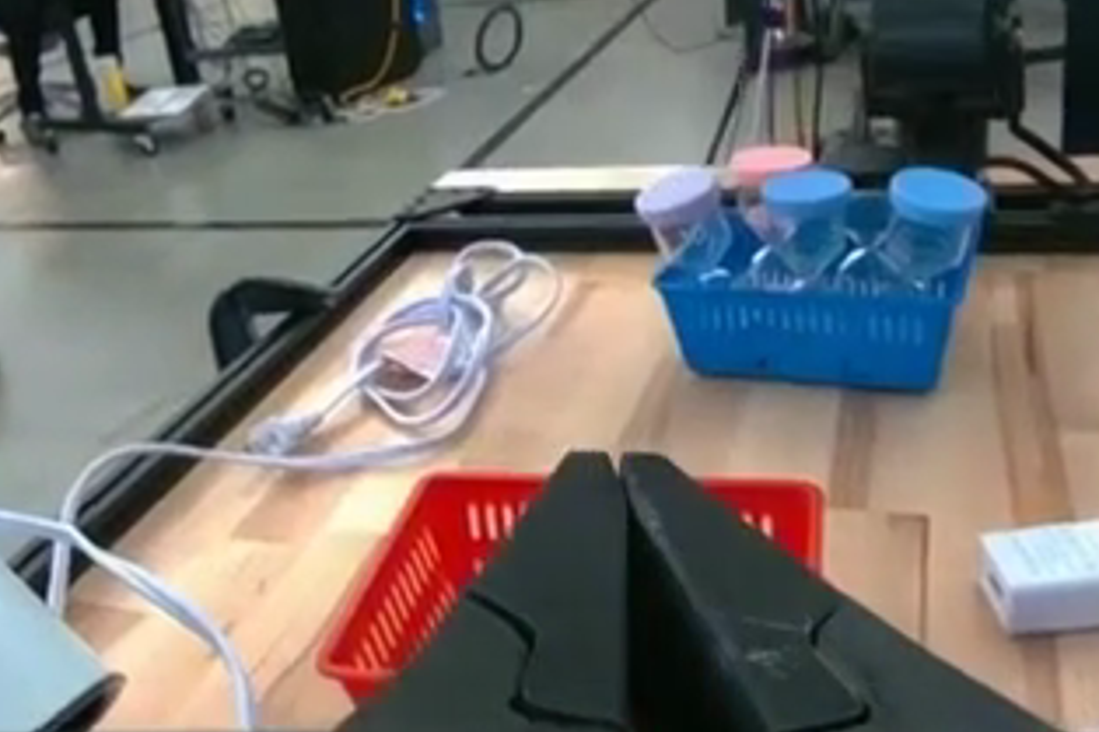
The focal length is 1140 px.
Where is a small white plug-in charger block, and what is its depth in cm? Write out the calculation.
Pixel: (1062, 572)
Endpoints: (1068, 525), (1075, 629)
Size in pixels = √((1075 - 1068)² + (629 - 525)²) = 104 px
Real size ≈ 3.7 cm
Distance from the camera = focal length · real size / size in pixels = 1140 · 3.7 / 104 = 40.6 cm
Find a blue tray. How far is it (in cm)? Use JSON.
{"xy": [789, 337], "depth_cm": 57.2}
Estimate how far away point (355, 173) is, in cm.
370.9
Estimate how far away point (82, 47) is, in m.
4.23
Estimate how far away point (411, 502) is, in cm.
42.7
